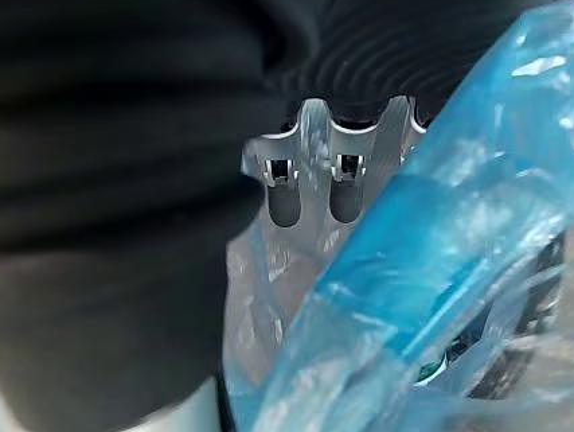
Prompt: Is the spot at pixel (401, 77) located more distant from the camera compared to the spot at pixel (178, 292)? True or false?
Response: True.

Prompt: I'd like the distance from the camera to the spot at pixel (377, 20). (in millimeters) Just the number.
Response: 65

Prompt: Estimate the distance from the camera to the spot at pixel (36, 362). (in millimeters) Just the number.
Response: 58

